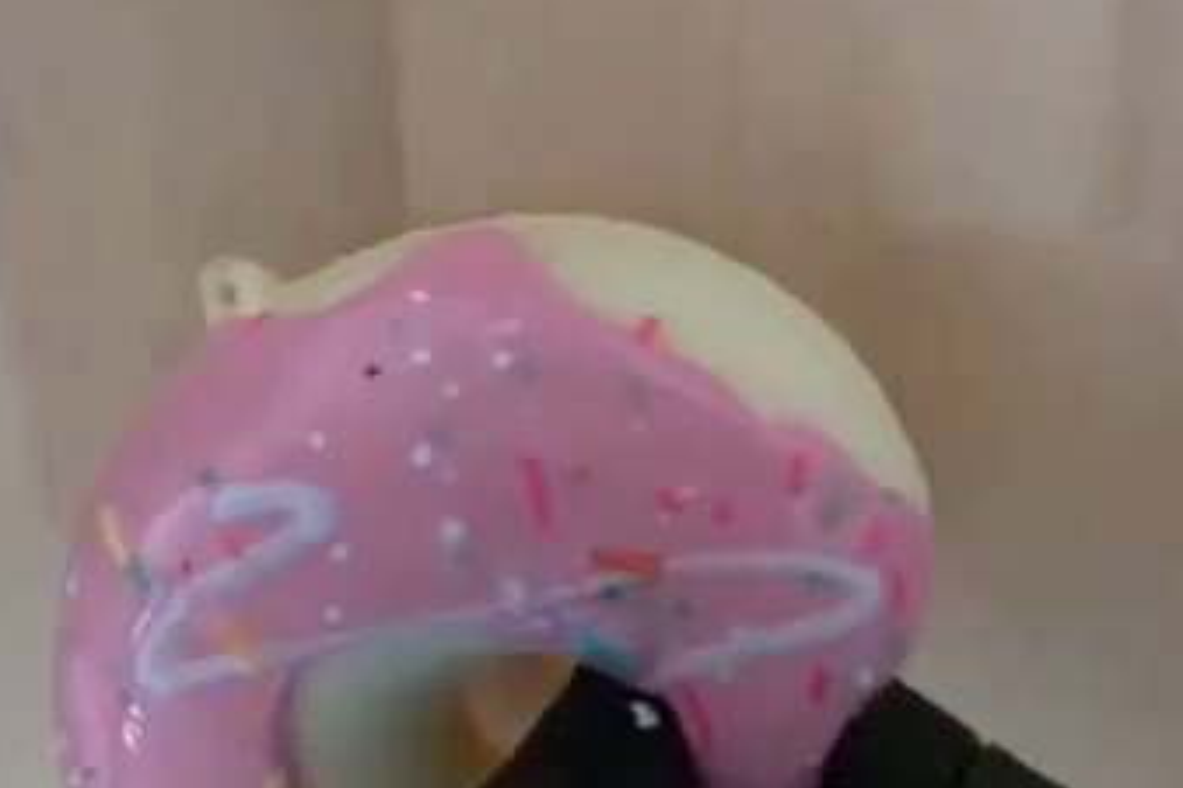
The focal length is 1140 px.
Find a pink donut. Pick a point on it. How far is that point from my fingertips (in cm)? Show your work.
Where the fingertips would meet: pixel (717, 640), depth ≈ 10.9 cm
Pink donut: pixel (432, 464), depth ≈ 7.9 cm
Ahead = object depth - fingertip depth = 7.9 - 10.9 = -3.0 cm
Right of the fingertips ≈ -2.3 cm
Down from the fingertips ≈ -1.7 cm
Distance = sqrt(ahead^2 + right^2 + down^2) = sqrt((-3.0)^2 + (-2.3)^2 + (-1.7)^2) = 4.1 cm
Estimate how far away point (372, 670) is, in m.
0.088
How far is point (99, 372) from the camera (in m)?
0.127
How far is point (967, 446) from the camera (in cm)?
11.2
